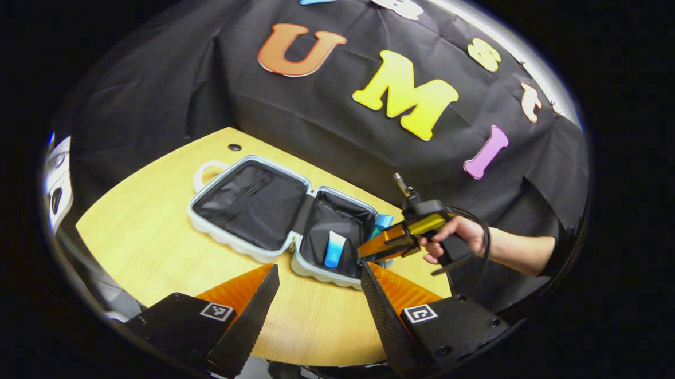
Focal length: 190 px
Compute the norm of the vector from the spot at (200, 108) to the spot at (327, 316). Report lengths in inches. 38.8 inches.
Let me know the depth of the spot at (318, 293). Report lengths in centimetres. 32.8 centimetres.
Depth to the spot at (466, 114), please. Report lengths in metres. 0.560 metres.
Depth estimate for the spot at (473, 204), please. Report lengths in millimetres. 811 millimetres.
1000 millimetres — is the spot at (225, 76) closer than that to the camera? Yes.
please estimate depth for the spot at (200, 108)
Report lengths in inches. 22.5 inches.
